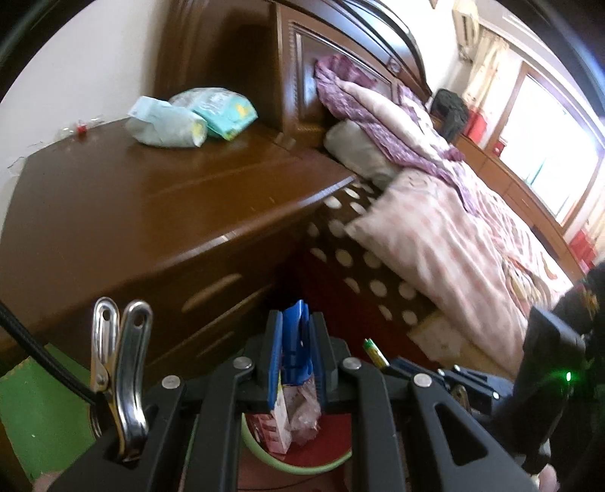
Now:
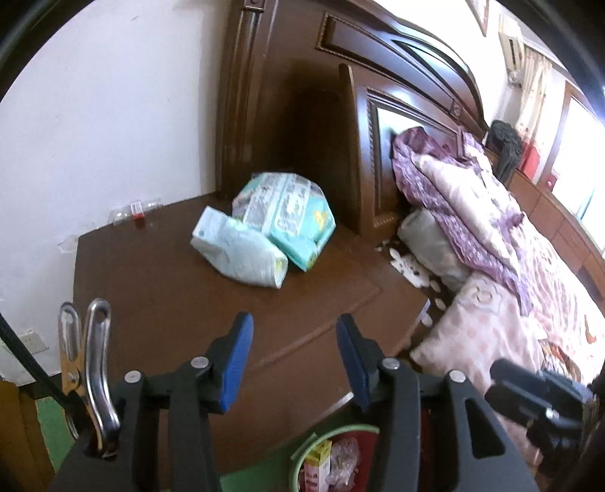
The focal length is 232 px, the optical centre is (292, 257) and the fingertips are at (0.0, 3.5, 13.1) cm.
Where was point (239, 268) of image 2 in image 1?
[163, 135]
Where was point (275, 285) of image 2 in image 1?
[193, 143]
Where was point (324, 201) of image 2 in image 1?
[247, 101]
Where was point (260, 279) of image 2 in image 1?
[179, 138]
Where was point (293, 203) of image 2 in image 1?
[218, 97]
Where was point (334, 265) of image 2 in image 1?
[254, 142]
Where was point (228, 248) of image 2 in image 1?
[155, 120]
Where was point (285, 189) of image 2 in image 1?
[211, 91]
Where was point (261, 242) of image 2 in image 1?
[183, 111]
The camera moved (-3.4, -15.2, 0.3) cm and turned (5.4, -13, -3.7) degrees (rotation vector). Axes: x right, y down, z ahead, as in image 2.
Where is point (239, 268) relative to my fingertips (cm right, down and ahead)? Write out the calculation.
Match in image 1: (163, 135)
Lens distortion: too large to triangulate
Depth by eye ≈ 26.7 cm
Right of the camera = (x − centre x) × depth ÷ focal length = (239 − 292) × 26.7 ÷ 232 = -6.1 cm
Down from the camera = (y − centre y) × depth ÷ focal length = (268 − 257) × 26.7 ÷ 232 = 1.3 cm
From the fingertips = (right, down, depth) − fingertips = (-6.1, 1.3, 26.7) − (0.0, 3.5, 13.1) = (-6.1, -2.2, 13.6) cm
Would the fingertips close on that exact spot? no
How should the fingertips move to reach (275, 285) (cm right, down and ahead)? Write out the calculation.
Match in image 1: (193, 143)
Lens distortion: too large to triangulate
Depth by eye ≈ 26.8 cm
Right of the camera = (x − centre x) × depth ÷ focal length = (275 − 292) × 26.8 ÷ 232 = -2.0 cm
Down from the camera = (y − centre y) × depth ÷ focal length = (285 − 257) × 26.8 ÷ 232 = 3.2 cm
From the fingertips = (right, down, depth) − fingertips = (-2.0, 3.2, 26.8) − (0.0, 3.5, 13.1) = (-2.0, -0.3, 13.7) cm
Would the fingertips close on that exact spot? no
